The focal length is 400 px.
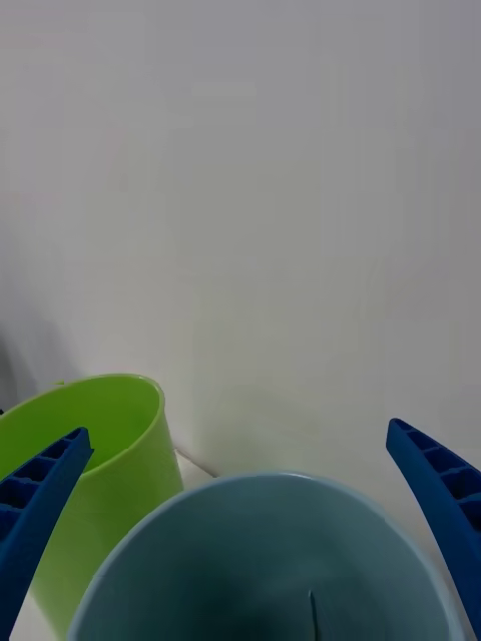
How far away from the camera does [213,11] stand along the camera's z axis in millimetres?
277

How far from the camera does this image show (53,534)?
0.940ft

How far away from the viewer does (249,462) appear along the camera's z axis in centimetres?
47.9

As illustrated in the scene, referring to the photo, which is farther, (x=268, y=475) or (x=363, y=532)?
(x=268, y=475)

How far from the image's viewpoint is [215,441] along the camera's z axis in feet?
1.707

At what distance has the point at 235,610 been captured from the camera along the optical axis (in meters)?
0.277

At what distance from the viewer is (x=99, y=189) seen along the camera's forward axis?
491mm

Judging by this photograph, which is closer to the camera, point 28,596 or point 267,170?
point 267,170

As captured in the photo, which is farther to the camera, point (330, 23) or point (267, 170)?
point (267, 170)

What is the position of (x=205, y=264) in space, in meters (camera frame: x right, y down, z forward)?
(-0.030, -0.058, 0.393)

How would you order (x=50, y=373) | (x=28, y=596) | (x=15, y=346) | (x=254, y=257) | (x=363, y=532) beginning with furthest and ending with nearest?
1. (x=15, y=346)
2. (x=50, y=373)
3. (x=28, y=596)
4. (x=254, y=257)
5. (x=363, y=532)

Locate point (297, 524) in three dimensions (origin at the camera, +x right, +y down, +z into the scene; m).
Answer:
(0.039, 0.130, 0.253)

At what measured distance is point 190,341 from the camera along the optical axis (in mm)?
469

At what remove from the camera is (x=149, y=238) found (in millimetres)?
449

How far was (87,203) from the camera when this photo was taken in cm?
52.9

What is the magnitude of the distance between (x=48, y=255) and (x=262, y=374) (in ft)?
1.731

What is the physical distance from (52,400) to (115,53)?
0.348 meters

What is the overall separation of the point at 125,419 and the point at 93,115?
0.341 m

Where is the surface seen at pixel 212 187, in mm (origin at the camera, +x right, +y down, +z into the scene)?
(-20, -119, 344)

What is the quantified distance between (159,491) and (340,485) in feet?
0.557

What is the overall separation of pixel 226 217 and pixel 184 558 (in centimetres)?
26.2

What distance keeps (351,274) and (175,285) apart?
0.743 ft

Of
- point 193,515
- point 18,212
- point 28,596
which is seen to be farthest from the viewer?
point 18,212
